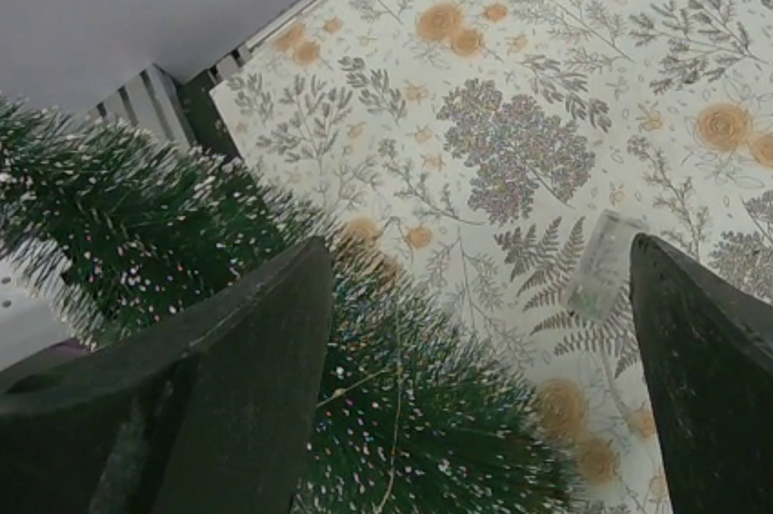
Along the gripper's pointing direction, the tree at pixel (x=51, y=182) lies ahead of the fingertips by 0.055 m.
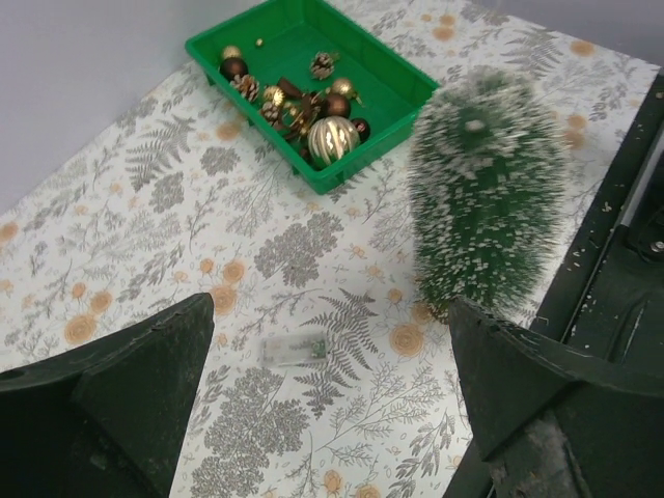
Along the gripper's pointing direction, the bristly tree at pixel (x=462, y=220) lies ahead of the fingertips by 0.095 m.
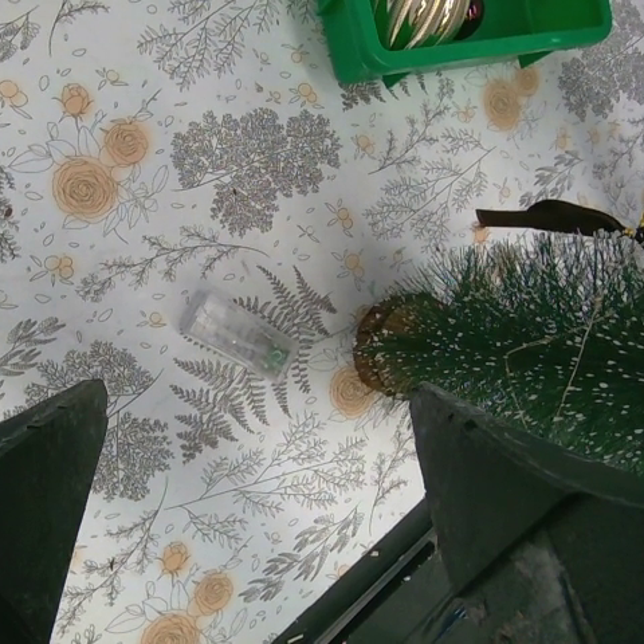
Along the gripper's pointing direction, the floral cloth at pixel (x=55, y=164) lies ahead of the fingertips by 0.203 m.
